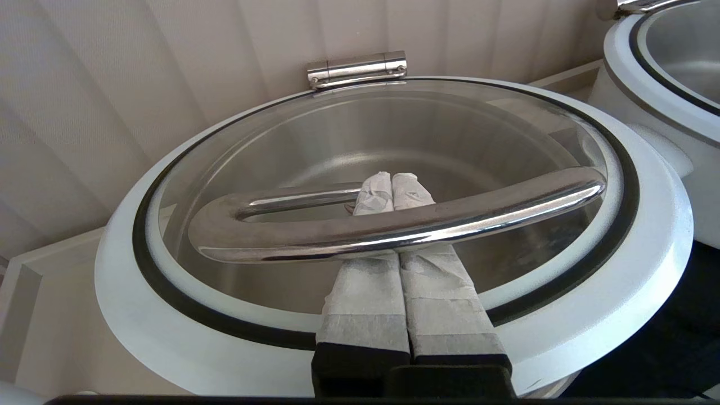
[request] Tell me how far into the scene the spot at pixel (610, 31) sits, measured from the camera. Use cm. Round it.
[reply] Estimated at 36 cm.
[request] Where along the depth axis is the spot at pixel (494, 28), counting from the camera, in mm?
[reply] I'd say 486 mm.
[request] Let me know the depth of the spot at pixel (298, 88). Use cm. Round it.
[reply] Somewhere near 46 cm.
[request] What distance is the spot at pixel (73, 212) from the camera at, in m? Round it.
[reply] Around 0.43 m.
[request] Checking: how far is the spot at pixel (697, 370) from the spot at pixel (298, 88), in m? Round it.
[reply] ~0.48 m
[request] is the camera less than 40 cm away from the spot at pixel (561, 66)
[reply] No.
